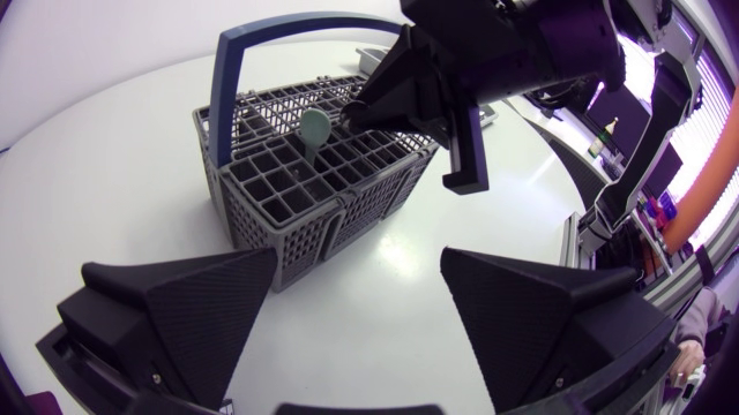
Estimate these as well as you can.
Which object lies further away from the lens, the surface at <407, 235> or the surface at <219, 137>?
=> surface at <407, 235>
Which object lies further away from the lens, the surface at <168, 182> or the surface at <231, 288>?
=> surface at <168, 182>
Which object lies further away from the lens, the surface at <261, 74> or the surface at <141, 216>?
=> surface at <261, 74>
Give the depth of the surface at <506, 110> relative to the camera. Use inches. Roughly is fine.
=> 33
